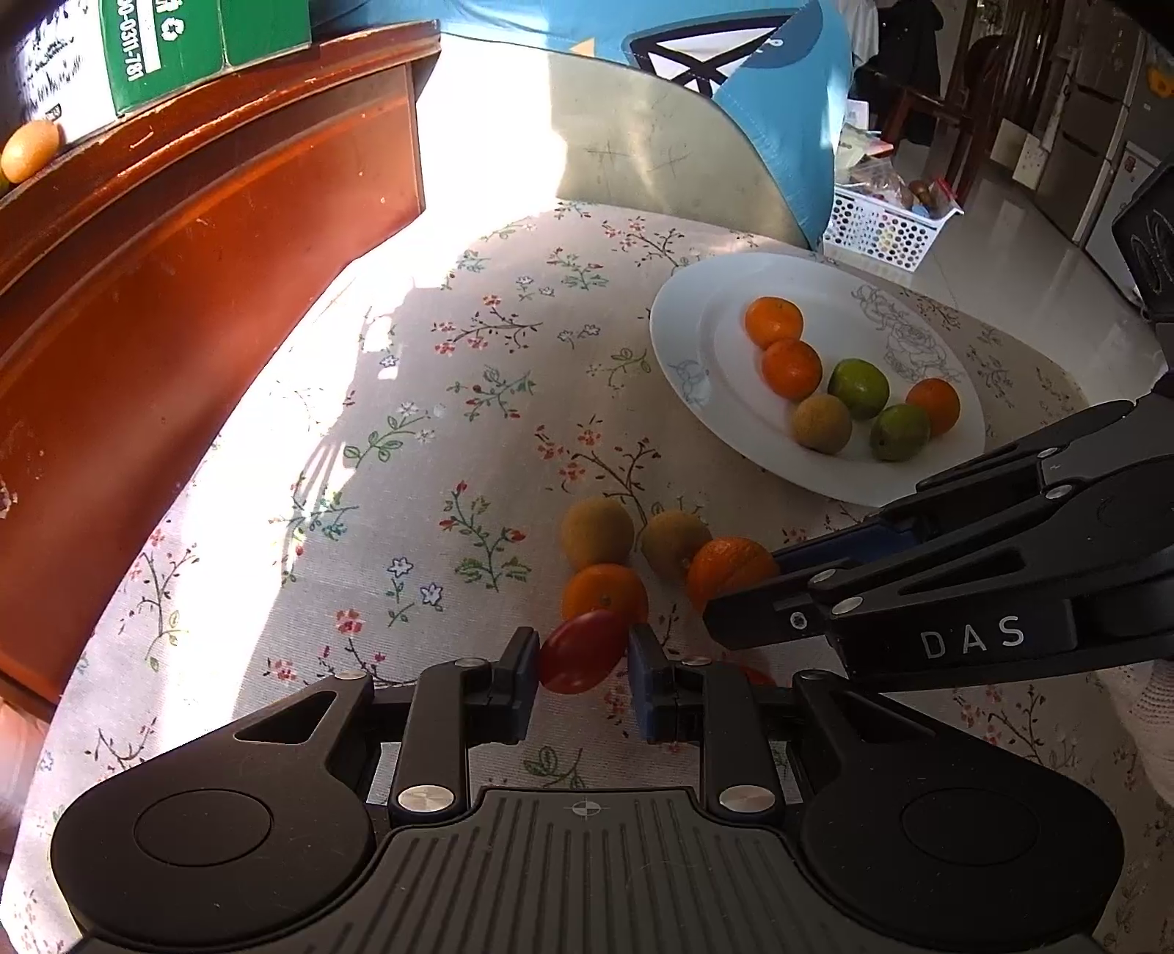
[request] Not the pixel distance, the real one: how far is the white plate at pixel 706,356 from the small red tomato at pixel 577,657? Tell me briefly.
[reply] Estimated: 18.5 centimeters.
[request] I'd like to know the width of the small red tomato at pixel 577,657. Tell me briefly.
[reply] 1.9 centimeters, roughly.
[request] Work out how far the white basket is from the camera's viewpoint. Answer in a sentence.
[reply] Its depth is about 101.8 centimeters.
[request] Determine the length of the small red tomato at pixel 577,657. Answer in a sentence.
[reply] It's 2.9 centimeters long.
